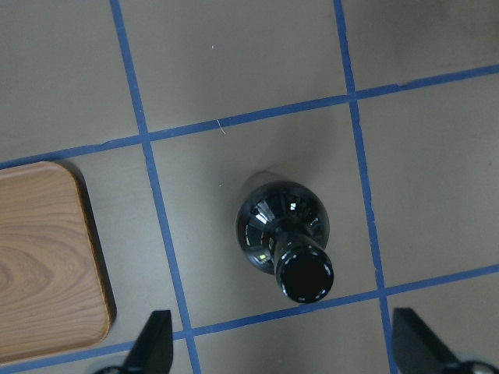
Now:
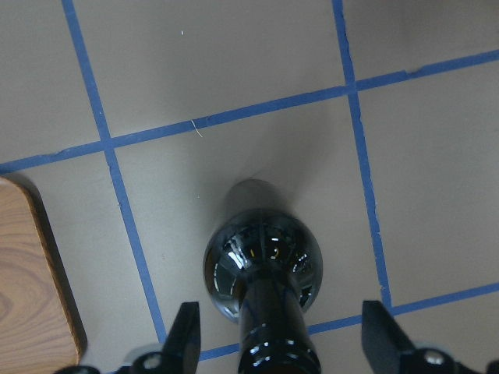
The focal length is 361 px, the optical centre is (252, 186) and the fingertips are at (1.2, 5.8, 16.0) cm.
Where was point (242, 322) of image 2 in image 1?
[275, 248]
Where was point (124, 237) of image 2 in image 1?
[154, 218]
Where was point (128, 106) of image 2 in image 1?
[164, 106]
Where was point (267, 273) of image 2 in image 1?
[288, 221]
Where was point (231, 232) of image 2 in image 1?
[256, 200]
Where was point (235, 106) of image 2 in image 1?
[254, 109]
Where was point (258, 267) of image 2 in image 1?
[281, 218]
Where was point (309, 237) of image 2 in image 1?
[320, 206]
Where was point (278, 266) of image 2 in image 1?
[297, 217]
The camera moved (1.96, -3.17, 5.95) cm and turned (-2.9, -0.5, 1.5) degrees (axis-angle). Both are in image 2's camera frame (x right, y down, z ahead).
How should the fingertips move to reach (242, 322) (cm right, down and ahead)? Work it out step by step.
Match in image 1: (275, 248)
Lens distortion: small
Corrected for the turn = (275, 248) rotated by (2.9, 0.5, -1.5) degrees = (279, 229)
Disparity in y = 229 - 322 = -93 px
Pixels from centre = 229 - 186 = 43 px
Depth = (focal length × move down - pixels from centre × move ahead) / disparity = (361 × (-3.17) - 43 × 5.95) / (-93) = (-1144.37 - 255.85) / (-93) = -1400.22 / (-93) = 15.1 cm
Right of the camera = (x - centre x) × depth / focal length = (242 - 252) × 15.1 / 361 = -0.4 cm
Down from the camera = (y - centre y) × depth / focal length = (322 - 186) × 15.1 / 361 = 5.7 cm
Offset = (right, down, depth) - fingertips = (-0.4, 5.7, 15.1) - (1.2, 5.8, 16.0) = (-1.6, -0.1, -0.9) cm
Is that point where the fingertips would close? yes
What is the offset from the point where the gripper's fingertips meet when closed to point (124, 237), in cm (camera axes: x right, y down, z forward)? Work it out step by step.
Match in image 1: (154, 218)
Lens distortion: small
Corrected for the turn = (154, 218) rotated by (2.9, 0.5, -1.5) degrees = (158, 202)
Disparity in y = 202 - 237 = -35 px
Pixels from centre = 202 - 186 = 16 px
Depth = (focal length × move down - pixels from centre × move ahead) / disparity = (361 × (-3.17) - 16 × 5.95) / (-35) = (-1144.37 - 95.2) / (-35) = -1239.57 / (-35) = 35.4 cm
Right of the camera = (x - centre x) × depth / focal length = (124 - 252) × 35.4 / 361 = -12.6 cm
Down from the camera = (y - centre y) × depth / focal length = (237 - 186) × 35.4 / 361 = 5.0 cm
Offset = (right, down, depth) - fingertips = (-12.6, 5.0, 35.4) - (1.2, 5.8, 16.0) = (-13.8, -0.8, 19.4) cm
Is that point where the fingertips would close? no
